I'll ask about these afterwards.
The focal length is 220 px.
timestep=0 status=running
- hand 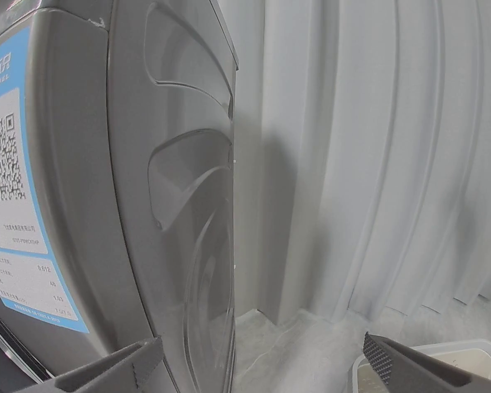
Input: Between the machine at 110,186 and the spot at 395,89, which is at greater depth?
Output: The spot at 395,89
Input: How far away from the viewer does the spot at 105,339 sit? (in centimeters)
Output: 6.8cm
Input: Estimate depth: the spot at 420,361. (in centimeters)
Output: 5.0cm
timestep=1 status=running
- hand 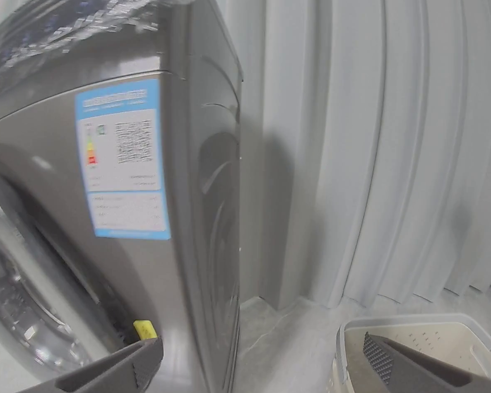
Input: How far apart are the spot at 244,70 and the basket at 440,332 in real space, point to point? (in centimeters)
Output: 88.3cm
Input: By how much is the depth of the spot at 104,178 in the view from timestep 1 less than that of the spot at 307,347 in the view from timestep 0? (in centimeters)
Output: 48.7cm
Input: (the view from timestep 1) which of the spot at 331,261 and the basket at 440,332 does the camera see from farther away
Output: The spot at 331,261
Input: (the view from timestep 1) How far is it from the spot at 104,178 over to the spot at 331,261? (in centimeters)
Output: 80.4cm
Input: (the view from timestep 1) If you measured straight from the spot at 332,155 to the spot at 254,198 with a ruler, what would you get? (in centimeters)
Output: 31.0cm
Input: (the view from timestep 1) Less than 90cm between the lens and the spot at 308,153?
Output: Yes
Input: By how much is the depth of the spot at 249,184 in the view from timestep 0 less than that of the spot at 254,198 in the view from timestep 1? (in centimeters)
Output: 11.2cm
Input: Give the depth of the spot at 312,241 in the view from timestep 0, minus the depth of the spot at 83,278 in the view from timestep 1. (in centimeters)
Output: 53.6cm
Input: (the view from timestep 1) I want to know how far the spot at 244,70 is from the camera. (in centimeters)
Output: 61.4cm
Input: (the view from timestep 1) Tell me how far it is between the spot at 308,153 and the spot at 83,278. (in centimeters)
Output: 65.3cm
